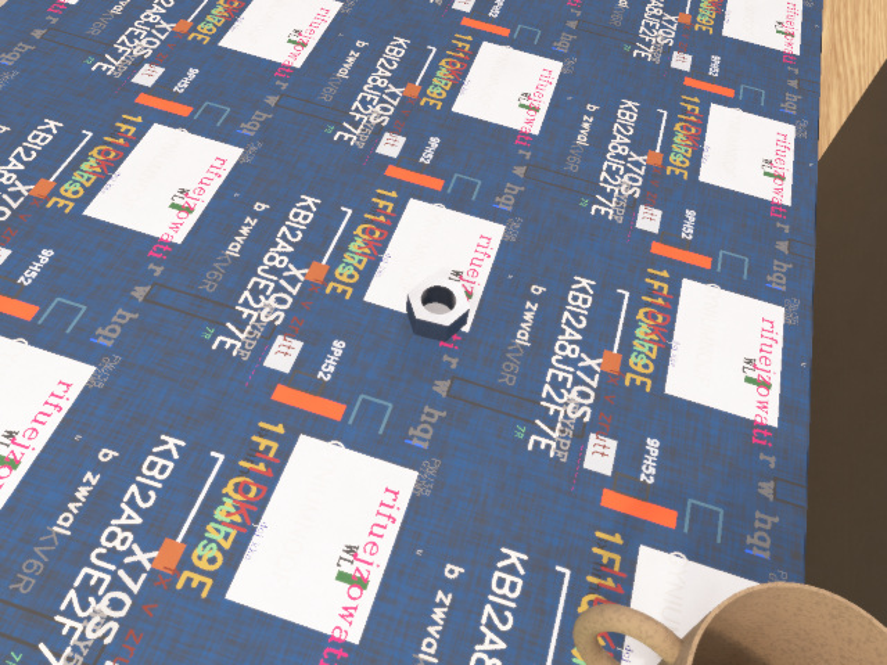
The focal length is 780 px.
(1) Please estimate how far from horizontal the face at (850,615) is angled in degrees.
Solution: 87°
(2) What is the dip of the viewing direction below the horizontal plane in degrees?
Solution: 55°
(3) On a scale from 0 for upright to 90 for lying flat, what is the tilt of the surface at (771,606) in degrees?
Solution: 3°
